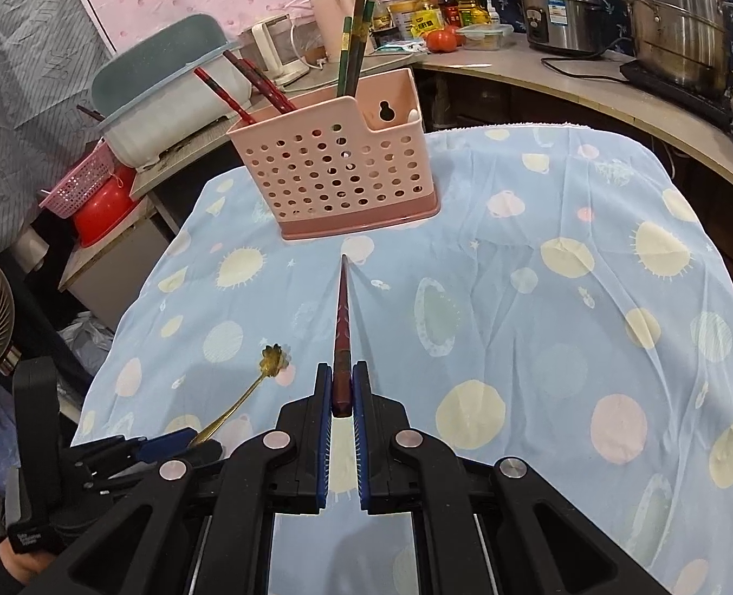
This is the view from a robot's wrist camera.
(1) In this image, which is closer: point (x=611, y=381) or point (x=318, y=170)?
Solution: Point (x=611, y=381).
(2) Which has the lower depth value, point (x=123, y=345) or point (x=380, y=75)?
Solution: Point (x=380, y=75).
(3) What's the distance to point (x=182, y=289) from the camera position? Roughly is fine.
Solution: 37 cm.
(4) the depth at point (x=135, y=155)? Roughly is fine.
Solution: 61 cm.
